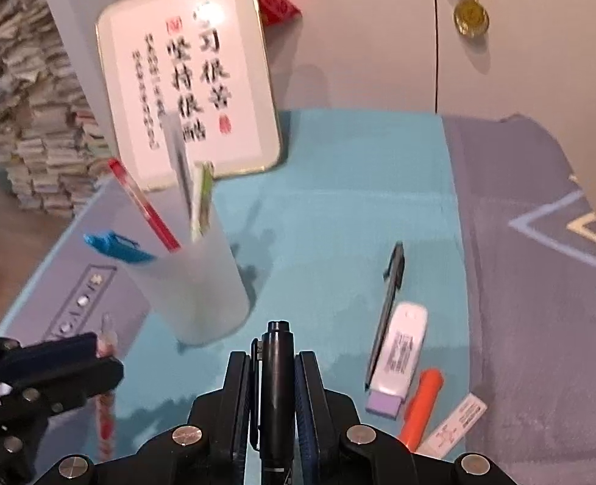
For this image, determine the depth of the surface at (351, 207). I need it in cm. 34.7 centimeters
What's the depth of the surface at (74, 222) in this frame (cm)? 40.1 centimeters
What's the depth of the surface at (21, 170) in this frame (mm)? 1252 millimeters
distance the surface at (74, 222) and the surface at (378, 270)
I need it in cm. 35.6 centimeters
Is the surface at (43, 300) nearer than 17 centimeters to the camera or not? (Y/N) N
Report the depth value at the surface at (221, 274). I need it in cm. 23.4 centimeters
